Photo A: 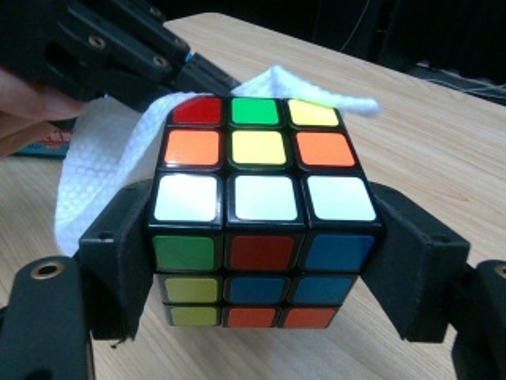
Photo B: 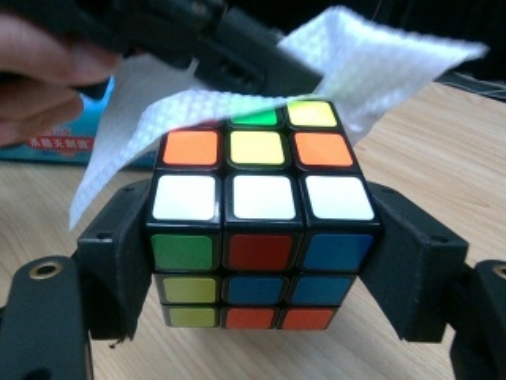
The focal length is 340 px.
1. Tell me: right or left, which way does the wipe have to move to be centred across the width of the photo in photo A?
right
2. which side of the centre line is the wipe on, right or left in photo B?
right
